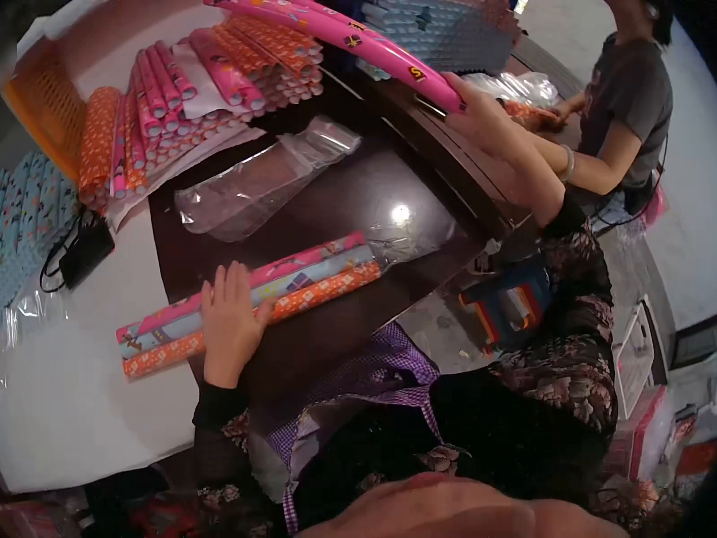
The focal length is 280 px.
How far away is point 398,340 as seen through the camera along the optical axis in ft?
1.98

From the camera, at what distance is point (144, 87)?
0.36 meters

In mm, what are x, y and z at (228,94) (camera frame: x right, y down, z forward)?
(-223, -311, 376)

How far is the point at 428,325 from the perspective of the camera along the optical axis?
4.070ft

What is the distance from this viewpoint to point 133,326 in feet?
1.09

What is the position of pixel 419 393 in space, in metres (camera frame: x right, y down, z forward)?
(0.075, 0.147, 0.300)

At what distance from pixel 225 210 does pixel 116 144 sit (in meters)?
0.38

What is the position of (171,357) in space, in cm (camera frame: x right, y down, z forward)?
(-28.6, 13.8, 33.7)

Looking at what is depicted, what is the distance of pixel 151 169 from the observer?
17.25 inches

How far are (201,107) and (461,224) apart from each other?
55.6 cm

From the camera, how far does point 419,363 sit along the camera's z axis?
55.5 centimetres

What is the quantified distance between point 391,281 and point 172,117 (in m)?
0.56

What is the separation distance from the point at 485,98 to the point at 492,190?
25.5 cm

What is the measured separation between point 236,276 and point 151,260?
271mm

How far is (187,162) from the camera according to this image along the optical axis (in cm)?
47.2

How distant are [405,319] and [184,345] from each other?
1.05 metres

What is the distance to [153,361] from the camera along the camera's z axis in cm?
32.7

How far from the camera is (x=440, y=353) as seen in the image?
1220 millimetres
